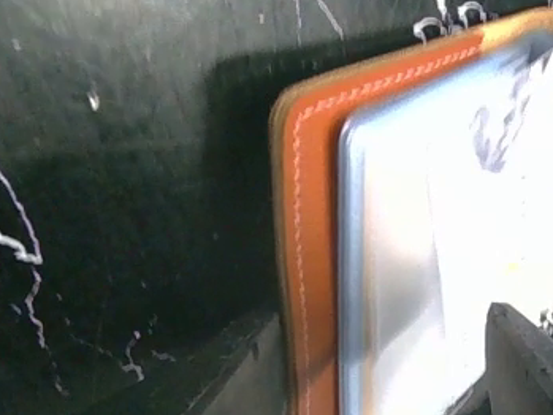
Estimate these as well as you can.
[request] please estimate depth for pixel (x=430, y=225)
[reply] 14.3 cm
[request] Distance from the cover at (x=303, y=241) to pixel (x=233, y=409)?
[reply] 3.8 cm
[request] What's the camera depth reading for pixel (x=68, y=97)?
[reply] 10.6 cm
